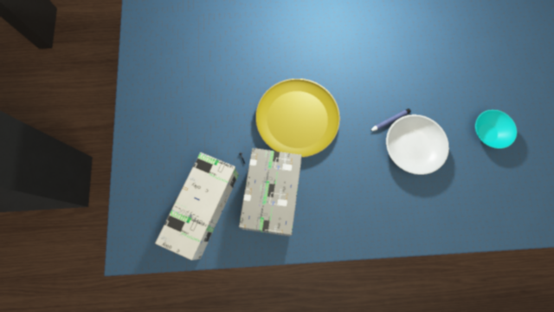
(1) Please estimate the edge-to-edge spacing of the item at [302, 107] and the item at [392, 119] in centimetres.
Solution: 9
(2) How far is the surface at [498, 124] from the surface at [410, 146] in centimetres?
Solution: 26
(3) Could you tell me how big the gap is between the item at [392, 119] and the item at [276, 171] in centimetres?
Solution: 22
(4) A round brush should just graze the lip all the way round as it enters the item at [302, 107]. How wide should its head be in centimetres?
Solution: 23
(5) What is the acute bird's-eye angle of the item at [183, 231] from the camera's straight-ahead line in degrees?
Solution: 22
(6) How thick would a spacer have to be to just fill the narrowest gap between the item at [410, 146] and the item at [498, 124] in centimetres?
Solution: 9
